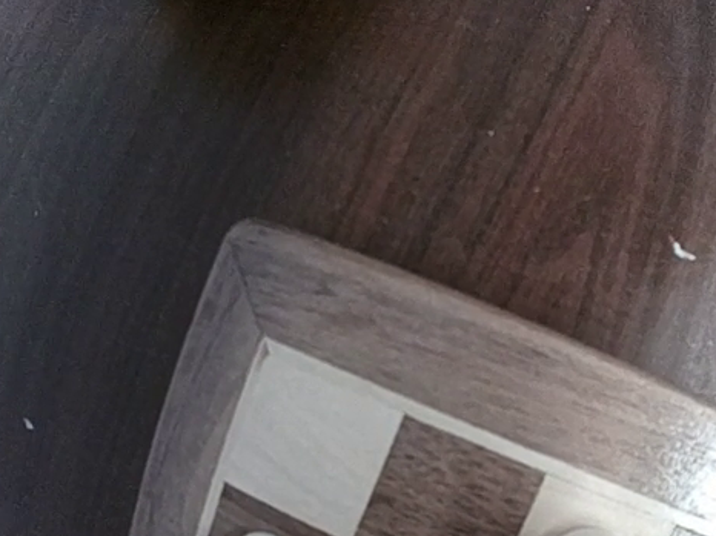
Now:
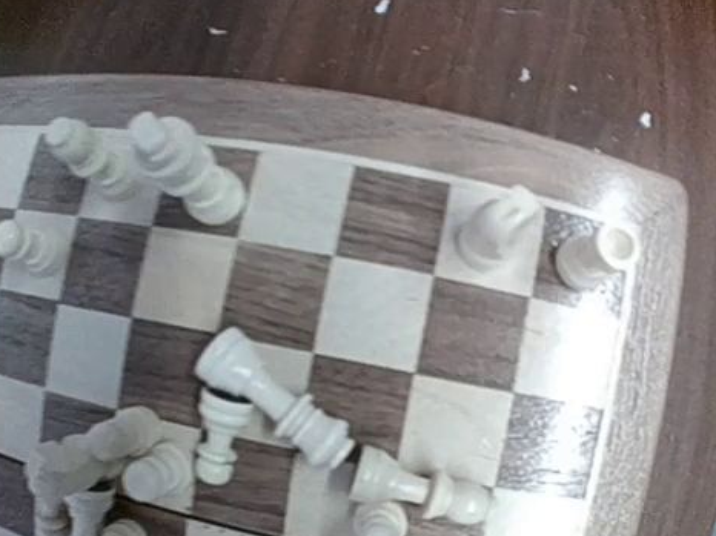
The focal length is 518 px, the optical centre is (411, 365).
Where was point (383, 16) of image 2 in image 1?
out of view
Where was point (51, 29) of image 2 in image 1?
[359, 118]
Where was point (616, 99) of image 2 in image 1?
out of view
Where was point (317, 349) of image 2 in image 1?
out of view
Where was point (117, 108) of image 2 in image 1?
[579, 424]
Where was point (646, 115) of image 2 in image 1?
out of view
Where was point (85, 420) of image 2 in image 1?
out of view
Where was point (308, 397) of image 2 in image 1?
out of view
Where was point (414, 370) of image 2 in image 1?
out of view
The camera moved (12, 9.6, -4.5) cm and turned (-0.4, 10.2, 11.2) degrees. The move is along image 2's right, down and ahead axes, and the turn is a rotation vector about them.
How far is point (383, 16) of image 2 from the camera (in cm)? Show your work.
Same point in image 1: out of view, so can't triangulate
Depth by eye ≈ 17.6 cm
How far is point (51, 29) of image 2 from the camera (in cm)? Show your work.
Same point in image 1: (359, 118)
Lens distortion: too large to triangulate
Depth by eye ≈ 16.7 cm
